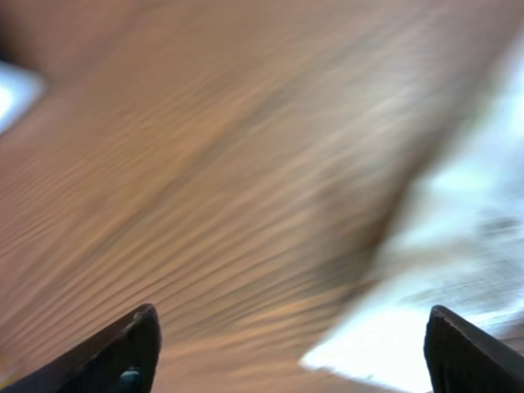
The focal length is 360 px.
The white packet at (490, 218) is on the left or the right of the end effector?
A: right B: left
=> A
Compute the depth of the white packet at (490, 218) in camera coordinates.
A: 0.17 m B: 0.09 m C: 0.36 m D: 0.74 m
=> A
